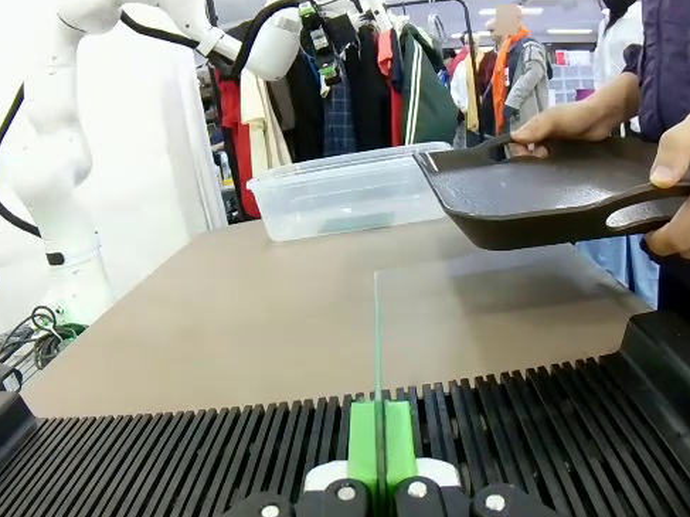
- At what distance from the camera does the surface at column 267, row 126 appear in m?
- 1.967 metres
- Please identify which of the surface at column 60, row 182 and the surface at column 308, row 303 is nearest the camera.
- the surface at column 308, row 303
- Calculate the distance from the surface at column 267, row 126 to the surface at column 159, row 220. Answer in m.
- 0.567 metres
